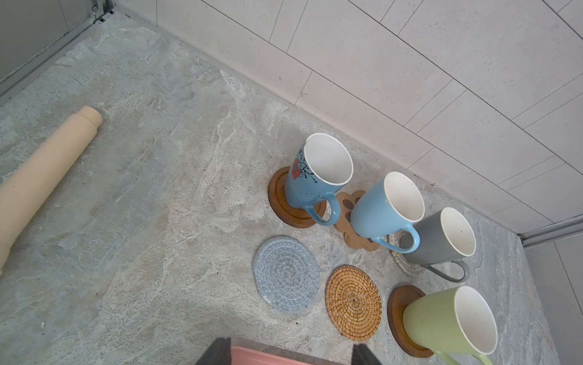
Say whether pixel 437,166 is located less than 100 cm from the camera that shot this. Yes
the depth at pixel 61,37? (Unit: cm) 45.9
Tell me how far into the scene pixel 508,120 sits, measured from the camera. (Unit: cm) 52.2
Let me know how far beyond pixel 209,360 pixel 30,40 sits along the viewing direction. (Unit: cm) 33.6
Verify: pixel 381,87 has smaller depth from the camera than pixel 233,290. No
